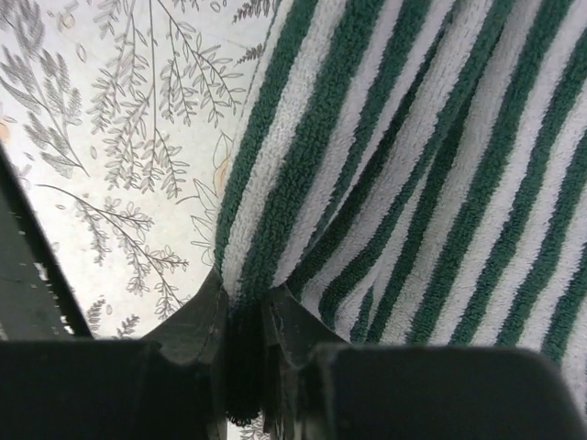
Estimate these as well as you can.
- Is the striped towel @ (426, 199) within 3.8 cm of the gripper's line of approach? True or false?
- False
- Would the hand remain short of the striped towel following a 3 cm forward move along its axis? True or false?
- False
